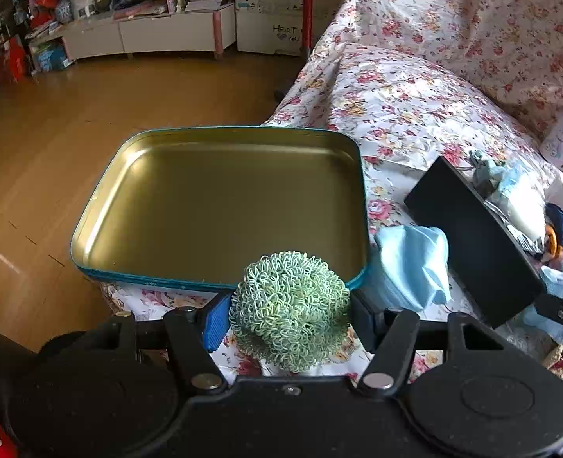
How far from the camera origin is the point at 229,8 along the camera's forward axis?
1.201 meters

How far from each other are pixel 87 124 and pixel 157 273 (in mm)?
1263

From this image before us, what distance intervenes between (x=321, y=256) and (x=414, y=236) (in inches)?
3.57

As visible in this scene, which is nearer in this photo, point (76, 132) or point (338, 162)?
point (338, 162)

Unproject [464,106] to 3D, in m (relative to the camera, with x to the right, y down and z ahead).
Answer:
(0.354, -0.239, 0.452)

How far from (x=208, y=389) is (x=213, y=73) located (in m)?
1.525

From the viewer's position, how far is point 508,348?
6.0 centimetres

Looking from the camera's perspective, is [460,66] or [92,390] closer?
[92,390]

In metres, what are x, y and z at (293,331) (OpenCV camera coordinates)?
(0.005, 0.044, 0.119)

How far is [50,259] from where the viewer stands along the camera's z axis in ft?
2.287

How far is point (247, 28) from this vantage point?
1.317 metres

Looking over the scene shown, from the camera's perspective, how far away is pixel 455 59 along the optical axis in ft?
1.888

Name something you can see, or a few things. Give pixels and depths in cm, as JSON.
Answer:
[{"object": "empty teal tin tray", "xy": [221, 195], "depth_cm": 32.2}, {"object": "green curly scrub ball", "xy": [289, 309], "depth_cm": 12.1}]

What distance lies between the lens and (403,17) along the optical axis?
55.0cm

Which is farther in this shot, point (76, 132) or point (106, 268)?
point (76, 132)

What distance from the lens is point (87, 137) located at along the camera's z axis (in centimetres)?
103.3

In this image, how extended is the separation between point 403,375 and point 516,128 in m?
0.656

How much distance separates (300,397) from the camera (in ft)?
0.187
